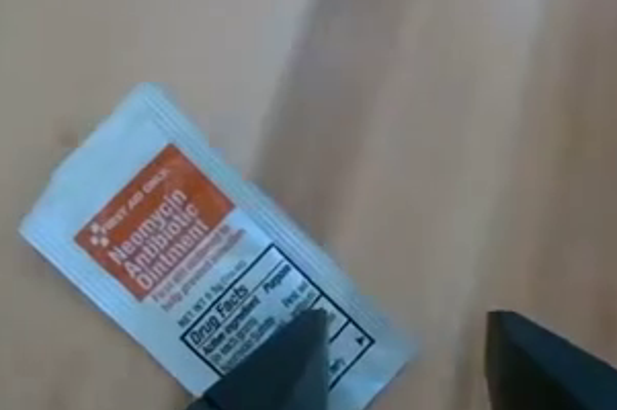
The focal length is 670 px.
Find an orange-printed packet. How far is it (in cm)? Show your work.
Pixel: (208, 271)
Edge pixels: (149, 353), (284, 215)
Apparent size = √((284 - 149)² + (353 - 215)²) = 193 px
Physical size ≈ 2.9 cm
Distance = focal length · physical size / apparent size = 670 · 2.9 / 193 = 10.1 cm
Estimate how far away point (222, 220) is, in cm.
10.1
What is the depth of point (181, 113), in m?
0.106
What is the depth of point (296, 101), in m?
0.109
